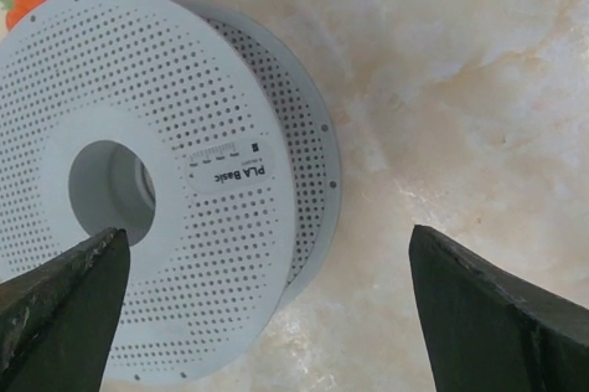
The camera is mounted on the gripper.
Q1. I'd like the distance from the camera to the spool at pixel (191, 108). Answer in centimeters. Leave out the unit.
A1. 24

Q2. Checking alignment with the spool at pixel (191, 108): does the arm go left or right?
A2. left

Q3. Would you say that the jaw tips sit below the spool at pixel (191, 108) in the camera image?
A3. yes

